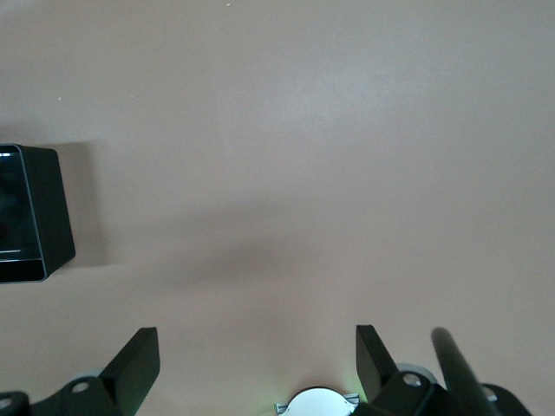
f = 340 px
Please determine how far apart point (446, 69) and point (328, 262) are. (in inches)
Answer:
16.4
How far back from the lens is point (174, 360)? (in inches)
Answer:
28.6
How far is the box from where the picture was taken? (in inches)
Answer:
21.9
